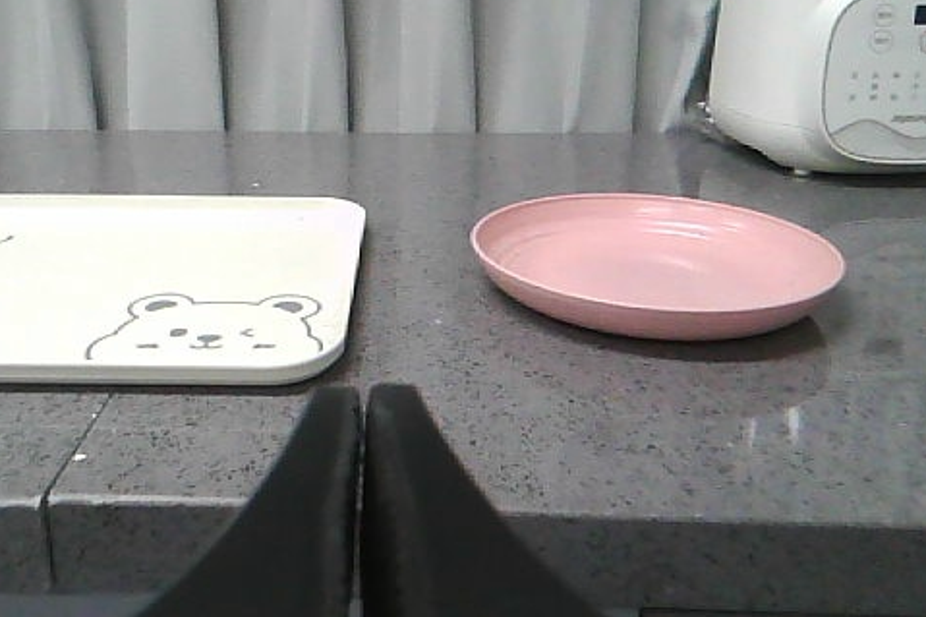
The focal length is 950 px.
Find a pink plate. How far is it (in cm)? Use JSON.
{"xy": [638, 265], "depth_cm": 56.1}
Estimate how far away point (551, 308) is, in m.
0.477
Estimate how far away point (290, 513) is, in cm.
8.5
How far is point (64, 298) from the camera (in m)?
0.526
